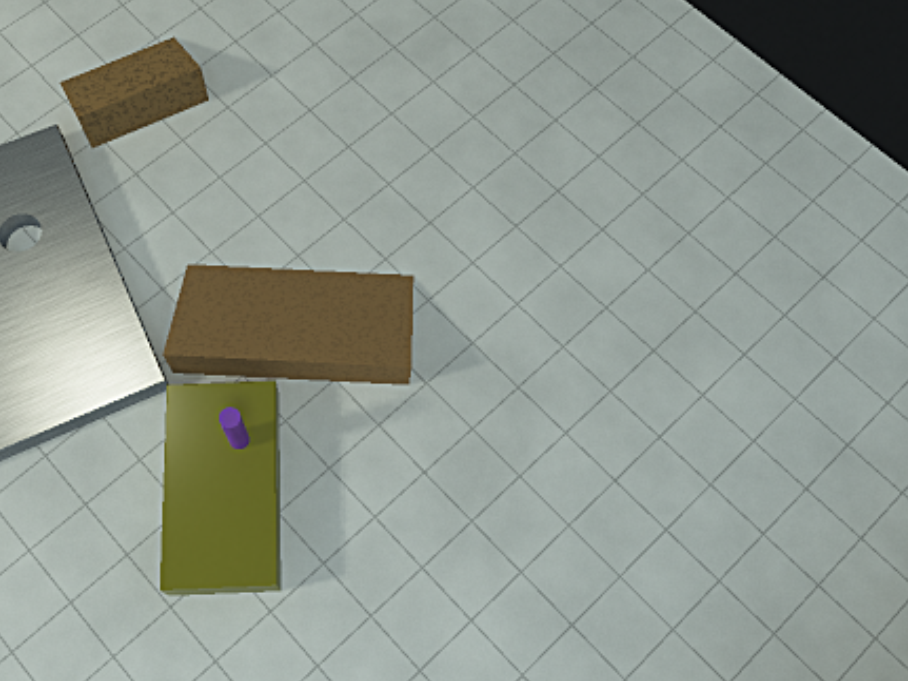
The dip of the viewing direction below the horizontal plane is 66 deg.
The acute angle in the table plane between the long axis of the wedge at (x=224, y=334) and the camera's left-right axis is 1 deg.
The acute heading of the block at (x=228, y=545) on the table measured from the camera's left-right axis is 86 deg.
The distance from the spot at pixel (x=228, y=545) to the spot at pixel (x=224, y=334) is 11.2 cm.
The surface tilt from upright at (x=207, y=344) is 69 deg.
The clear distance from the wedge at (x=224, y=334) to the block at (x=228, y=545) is 0.9 cm.
